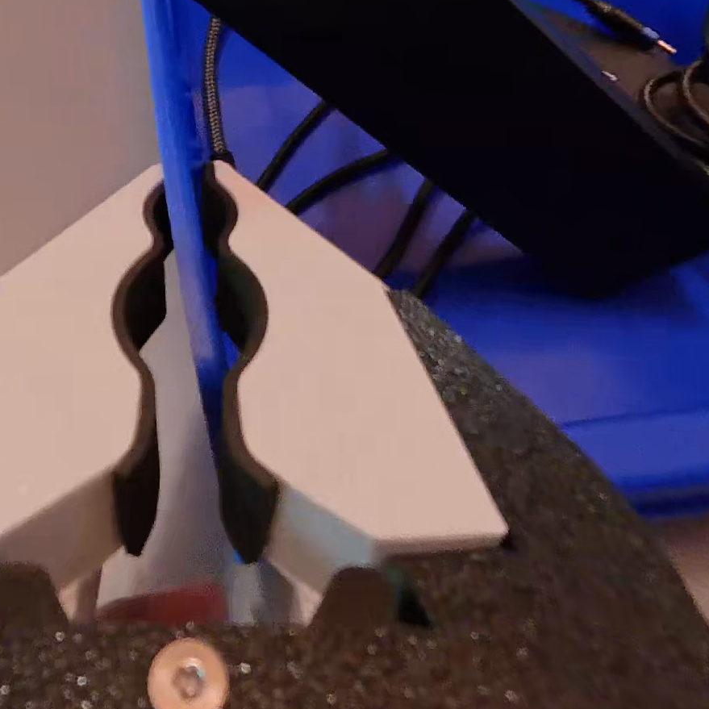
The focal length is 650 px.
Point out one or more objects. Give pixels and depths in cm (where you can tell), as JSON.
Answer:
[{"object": "blue bin", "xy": [661, 410]}, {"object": "long black hub", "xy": [425, 40], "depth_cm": 15.0}]

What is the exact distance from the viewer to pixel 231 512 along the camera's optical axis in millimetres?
82

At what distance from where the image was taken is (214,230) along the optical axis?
0.391ft

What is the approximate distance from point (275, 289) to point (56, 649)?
0.057 metres

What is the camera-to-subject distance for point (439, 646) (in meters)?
0.061

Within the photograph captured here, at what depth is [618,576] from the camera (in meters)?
0.074

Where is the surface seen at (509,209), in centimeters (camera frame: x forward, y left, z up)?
(19.3, -3.9, 4.3)

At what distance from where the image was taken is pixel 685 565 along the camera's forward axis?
20.9 centimetres

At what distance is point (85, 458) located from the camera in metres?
0.069

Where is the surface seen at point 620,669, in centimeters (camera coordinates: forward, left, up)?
(6.7, -2.0, -2.5)

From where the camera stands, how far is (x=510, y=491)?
78mm

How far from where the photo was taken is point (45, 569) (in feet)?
0.213
